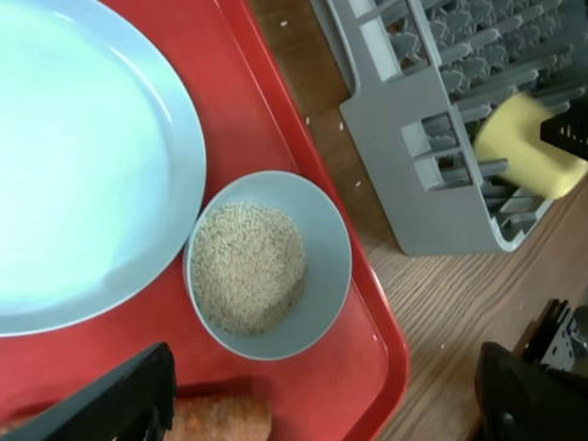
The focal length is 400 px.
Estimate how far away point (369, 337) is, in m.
0.36
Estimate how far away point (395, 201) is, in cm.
36.8
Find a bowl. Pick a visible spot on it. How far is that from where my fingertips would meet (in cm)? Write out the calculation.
Where the fingertips would meet: at (324, 362), depth ~ 9.5 cm
Bowl: at (277, 189), depth ~ 28.0 cm
Forward = object depth - fingertip depth = 28.0 - 9.5 = 18.5 cm
Right of the fingertips ~ -3.5 cm
Down from the fingertips ~ -5.7 cm
Distance = sqrt(forward**2 + right**2 + down**2) = sqrt(18.5**2 + (-3.5)**2 + (-5.7)**2) = 19.7 cm
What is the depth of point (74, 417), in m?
0.06
